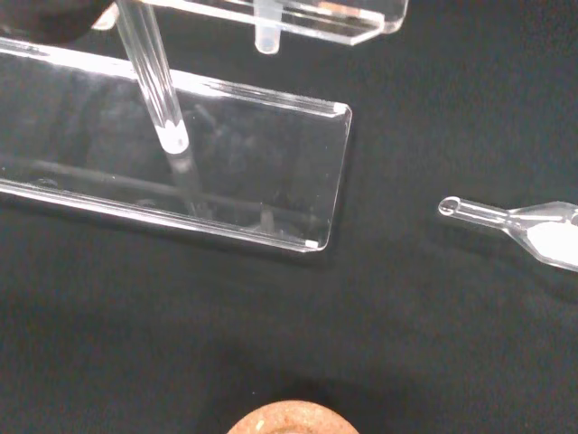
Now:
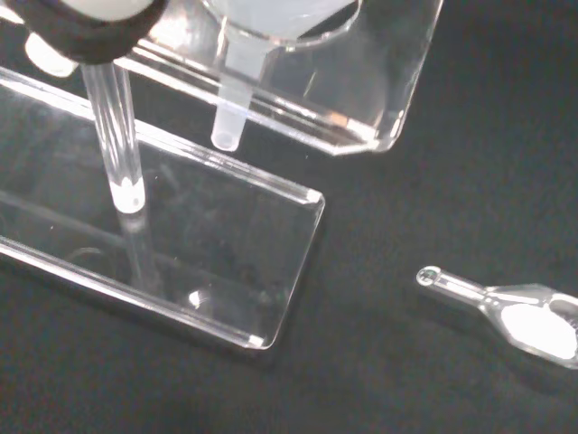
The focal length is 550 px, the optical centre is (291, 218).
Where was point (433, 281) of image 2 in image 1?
[454, 211]
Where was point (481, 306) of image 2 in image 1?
[505, 229]
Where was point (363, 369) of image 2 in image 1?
[393, 300]
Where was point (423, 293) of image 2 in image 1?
[446, 222]
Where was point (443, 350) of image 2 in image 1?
[470, 275]
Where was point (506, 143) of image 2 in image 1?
[523, 62]
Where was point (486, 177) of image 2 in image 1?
[504, 100]
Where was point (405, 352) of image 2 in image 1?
[432, 280]
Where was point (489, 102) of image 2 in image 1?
[503, 22]
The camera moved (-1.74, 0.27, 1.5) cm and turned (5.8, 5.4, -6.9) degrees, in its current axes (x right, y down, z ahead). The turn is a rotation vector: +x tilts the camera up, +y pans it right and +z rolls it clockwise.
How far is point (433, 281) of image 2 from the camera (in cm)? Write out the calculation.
Same point in image 1: (454, 211)
Lens distortion: small
With the camera's turn undone = (454, 211) rotated by (-5.8, -5.4, 6.9) degrees = (396, 282)
Parallax in x = 396 - 433 = -37 px
Pixels from centre = 396 - 291 = 105 px
Depth = (focal length * move right - pixels from centre * move ahead) / parallax = (550 * (-1.74) - 105 * 1.5) / (-37) = (-957 - 157.5) / (-37) = -1114.5 / (-37) = 30.1 cm
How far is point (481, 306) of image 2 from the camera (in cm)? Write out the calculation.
Same point in image 1: (505, 229)
Lens distortion: small
With the camera's turn undone = (505, 229) rotated by (-5.8, -5.4, 6.9) degrees = (443, 306)
Parallax in x = 443 - 481 = -38 px
Pixels from centre = 443 - 291 = 152 px
Depth = (focal length * move right - pixels from centre * move ahead) / parallax = (550 * (-1.74) - 152 * 1.5) / (-38) = (-957 - 228) / (-38) = -1185 / (-38) = 31.2 cm
